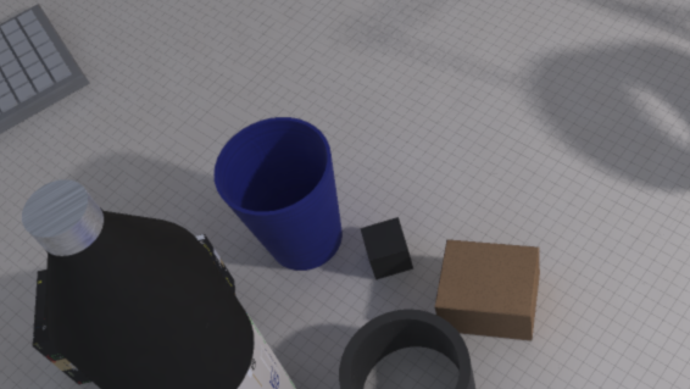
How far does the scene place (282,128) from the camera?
0.681m

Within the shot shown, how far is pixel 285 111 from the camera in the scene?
32.23 inches

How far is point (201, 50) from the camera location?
88.4cm

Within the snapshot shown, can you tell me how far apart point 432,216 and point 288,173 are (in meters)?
0.122

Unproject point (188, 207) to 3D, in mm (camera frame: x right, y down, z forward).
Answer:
(-135, 12, 779)

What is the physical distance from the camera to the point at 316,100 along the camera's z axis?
0.819 metres

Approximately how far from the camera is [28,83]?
87.9cm

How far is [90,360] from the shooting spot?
435 millimetres

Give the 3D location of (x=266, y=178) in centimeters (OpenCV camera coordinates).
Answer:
(-6.2, -1.2, 71.4)

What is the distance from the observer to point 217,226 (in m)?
0.762

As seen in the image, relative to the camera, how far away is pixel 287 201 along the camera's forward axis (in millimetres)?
740

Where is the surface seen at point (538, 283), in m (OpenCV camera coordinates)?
(0.147, 0.068, 0.664)

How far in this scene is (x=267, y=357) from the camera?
0.541 metres
